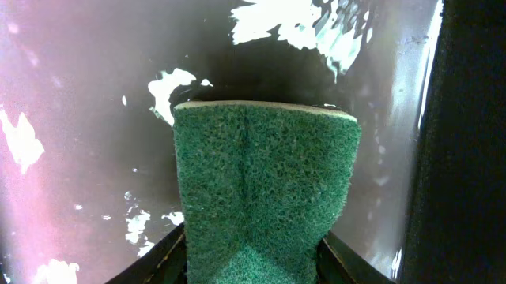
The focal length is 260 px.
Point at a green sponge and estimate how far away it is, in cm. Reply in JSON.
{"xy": [266, 153], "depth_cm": 7.3}
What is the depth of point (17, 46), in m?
0.091
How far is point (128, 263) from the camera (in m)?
0.115
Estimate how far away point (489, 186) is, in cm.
8.0
